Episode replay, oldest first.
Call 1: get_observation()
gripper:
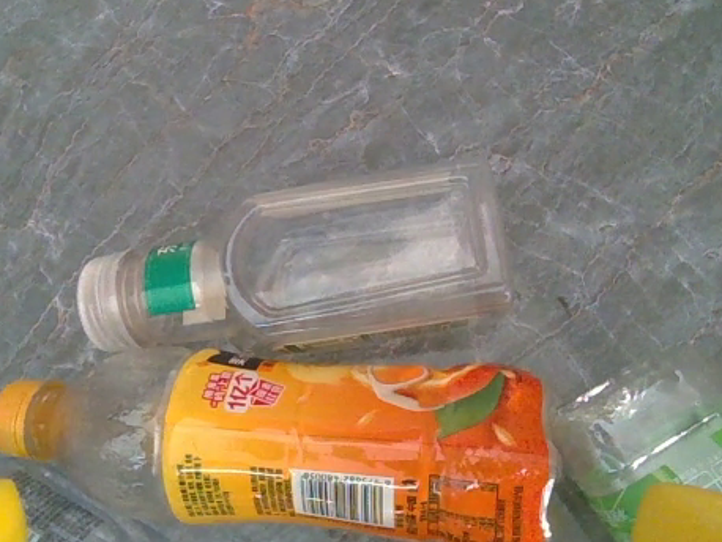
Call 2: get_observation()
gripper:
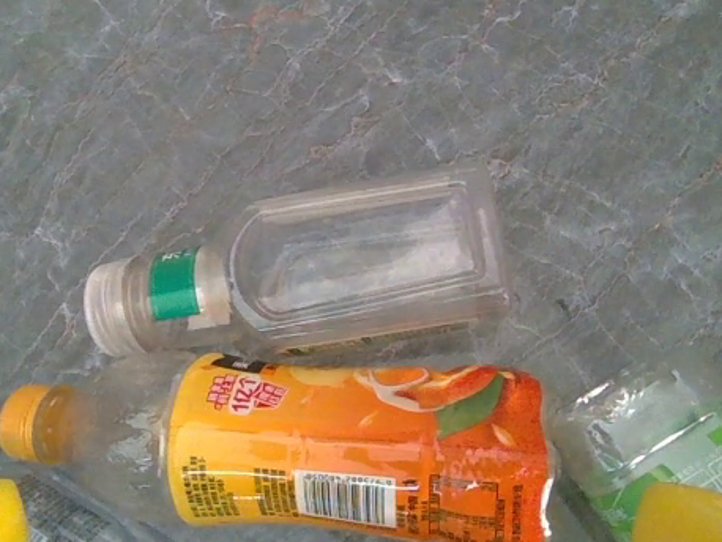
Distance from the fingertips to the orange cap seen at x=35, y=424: 182 mm.
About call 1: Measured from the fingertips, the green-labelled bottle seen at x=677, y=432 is 139 mm away.
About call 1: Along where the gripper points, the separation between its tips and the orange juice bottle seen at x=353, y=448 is 82 mm.
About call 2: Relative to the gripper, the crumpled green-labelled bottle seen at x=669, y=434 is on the right.
